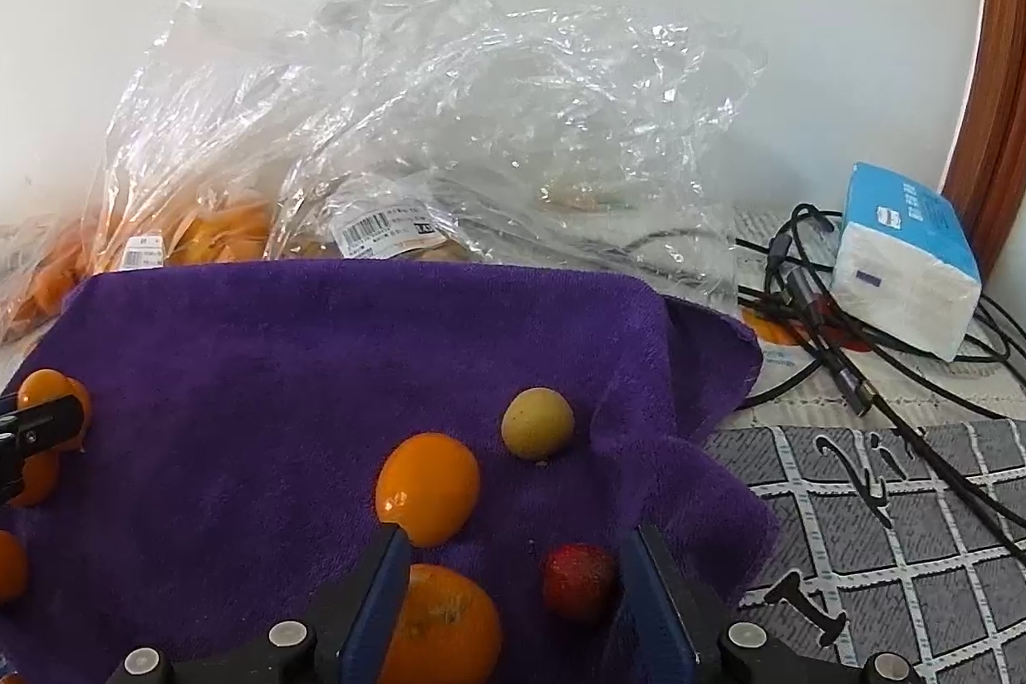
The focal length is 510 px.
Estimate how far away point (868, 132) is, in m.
0.289
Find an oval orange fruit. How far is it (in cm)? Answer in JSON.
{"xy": [428, 475], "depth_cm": 14.9}
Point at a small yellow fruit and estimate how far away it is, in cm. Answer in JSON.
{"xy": [537, 423], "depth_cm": 17.3}
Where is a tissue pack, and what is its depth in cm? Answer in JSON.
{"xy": [905, 254], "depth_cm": 20.3}
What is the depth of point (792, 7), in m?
0.232
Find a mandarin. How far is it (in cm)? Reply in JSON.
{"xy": [437, 637], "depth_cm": 11.6}
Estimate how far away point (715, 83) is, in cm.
22.6
